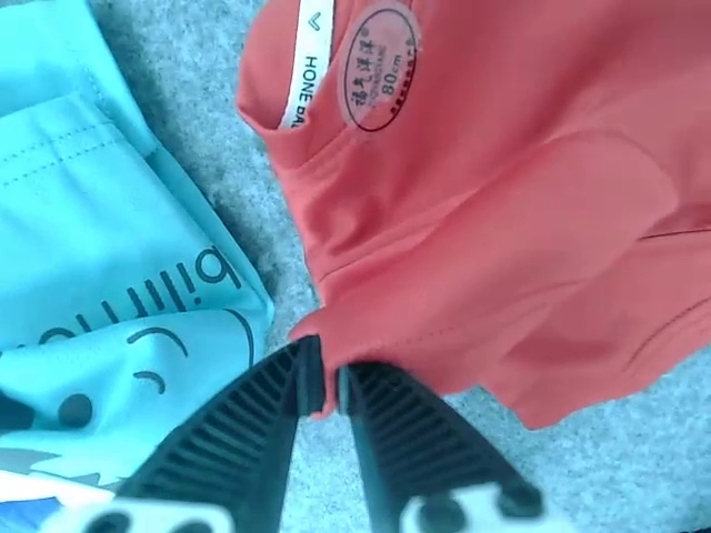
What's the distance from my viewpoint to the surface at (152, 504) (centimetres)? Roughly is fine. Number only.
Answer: 8
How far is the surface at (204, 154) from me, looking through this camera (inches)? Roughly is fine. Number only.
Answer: 7
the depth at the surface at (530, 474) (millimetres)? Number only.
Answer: 249
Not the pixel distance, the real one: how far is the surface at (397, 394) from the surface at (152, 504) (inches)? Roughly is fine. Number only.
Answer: 2
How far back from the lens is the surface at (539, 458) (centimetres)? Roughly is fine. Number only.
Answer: 25
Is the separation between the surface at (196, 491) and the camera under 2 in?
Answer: No
